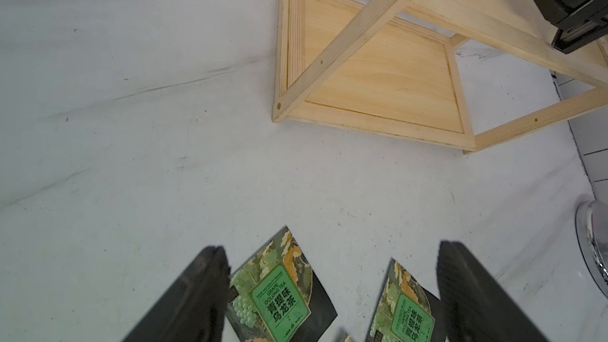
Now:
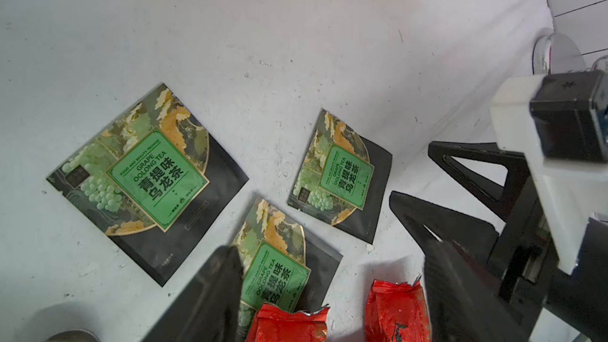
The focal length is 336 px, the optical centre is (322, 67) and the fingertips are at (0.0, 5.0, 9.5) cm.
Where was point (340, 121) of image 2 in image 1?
[406, 271]
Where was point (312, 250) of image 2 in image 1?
out of view
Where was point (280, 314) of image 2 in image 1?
out of view
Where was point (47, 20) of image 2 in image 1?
[227, 176]
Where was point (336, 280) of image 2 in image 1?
out of view
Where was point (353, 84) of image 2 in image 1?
[415, 238]
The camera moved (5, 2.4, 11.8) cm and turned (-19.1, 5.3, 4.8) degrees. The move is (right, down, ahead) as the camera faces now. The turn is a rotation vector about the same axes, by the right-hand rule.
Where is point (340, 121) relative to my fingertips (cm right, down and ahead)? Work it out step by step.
Match in image 1: (406, 271)
Lens distortion: small
Without the rotation = (406, 271) rotated by (19.1, -5.3, -4.8) degrees = (375, 132)
Parallax in x = 375 - 340 = 35 px
Pixels from centre = 375 - 322 = 53 px
Depth = (focal length * move right - pixels from centre * move ahead) / parallax = (336 * 5 - 53 * 11.8) / 35 = (1680 - 625.4) / 35 = 1054.6 / 35 = 30.1 cm
Right of the camera ~ 1.6 cm
Down from the camera ~ 4.6 cm
Offset = (right, down, depth) - fingertips = (1.6, 4.6, 30.1) - (0.0, 5.0, 9.5) = (1.6, -0.4, 20.6) cm
If I closed now, would that point be between the fingertips? no
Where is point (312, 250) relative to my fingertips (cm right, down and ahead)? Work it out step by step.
Match in image 1: out of view, so can't triangulate
Depth ~ 26.3 cm
Right of the camera ~ -0.8 cm
Down from the camera ~ 13.4 cm
Offset = (right, down, depth) - fingertips = (-0.8, 13.4, 26.3) - (0.0, 5.0, 9.5) = (-0.8, 8.4, 16.8) cm
If I closed now, would that point be between the fingertips? no
